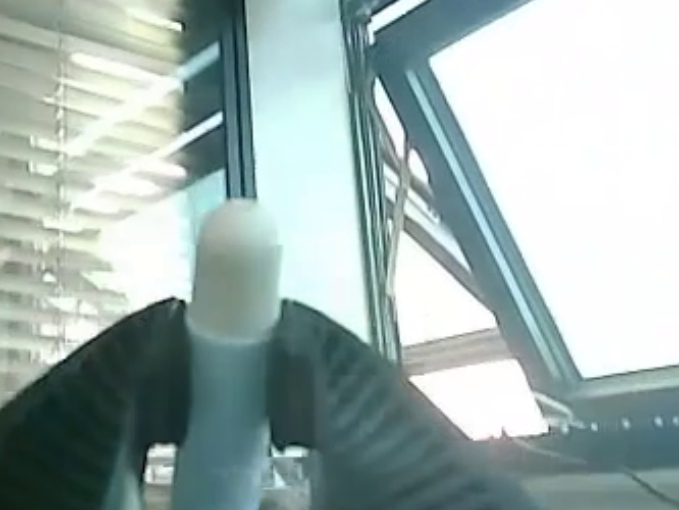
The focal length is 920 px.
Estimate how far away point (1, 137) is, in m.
0.796
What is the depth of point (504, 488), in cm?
9.1
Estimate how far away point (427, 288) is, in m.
1.301
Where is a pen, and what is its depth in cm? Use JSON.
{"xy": [231, 260], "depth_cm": 12.2}
